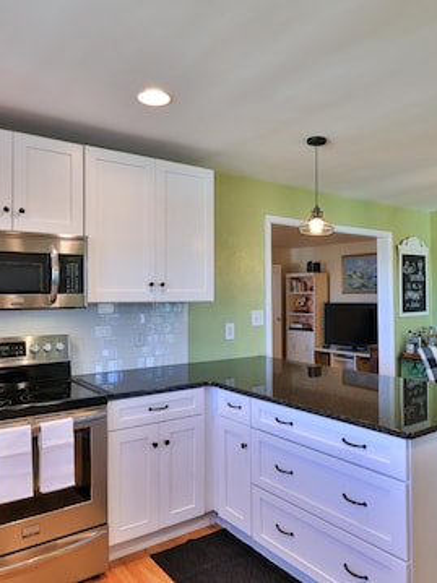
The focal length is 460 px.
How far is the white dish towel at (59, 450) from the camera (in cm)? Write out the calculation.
Edge pixels: (55, 419), (57, 491)
Actual span: about 31.9 cm
Span in the image = sqrt((57 - 55)^2 + (491 - 419)^2) = 72 px
Distance from the camera = focal length * actual span / span in the image = 460 * 31.9 / 72 = 203.8 cm
